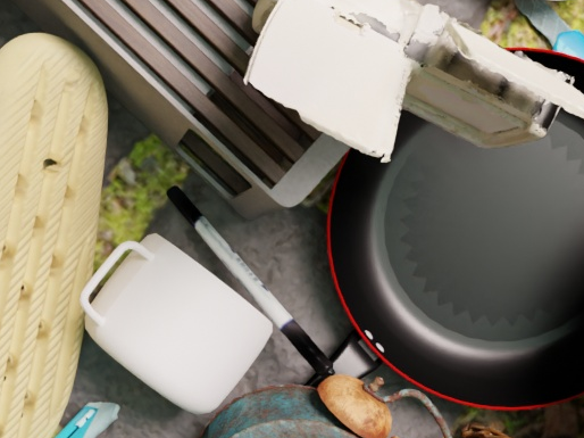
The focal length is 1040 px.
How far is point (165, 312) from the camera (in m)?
0.55
